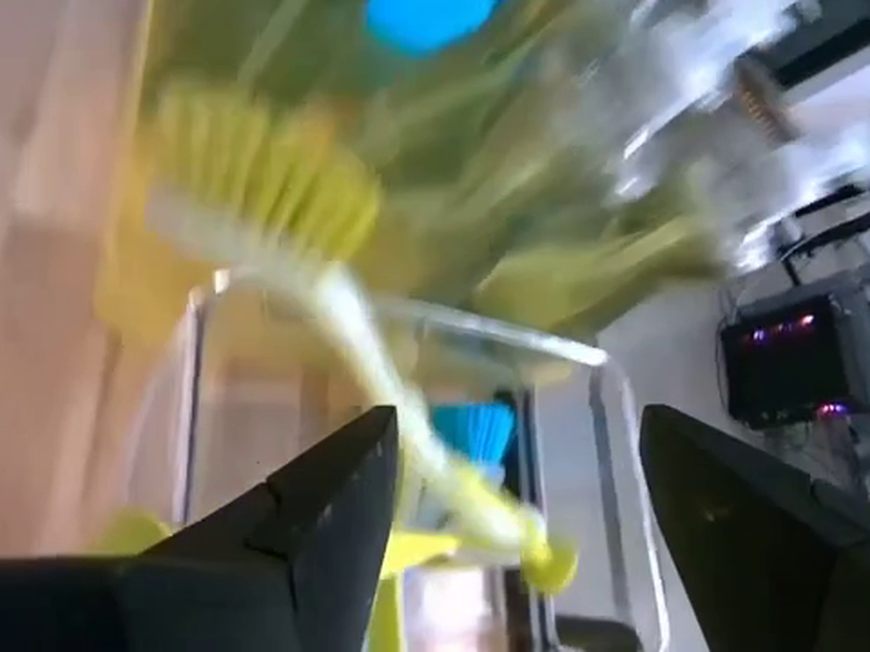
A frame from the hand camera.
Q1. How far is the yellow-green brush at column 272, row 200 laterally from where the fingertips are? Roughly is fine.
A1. left: 0.07 metres

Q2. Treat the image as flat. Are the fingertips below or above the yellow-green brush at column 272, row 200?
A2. below

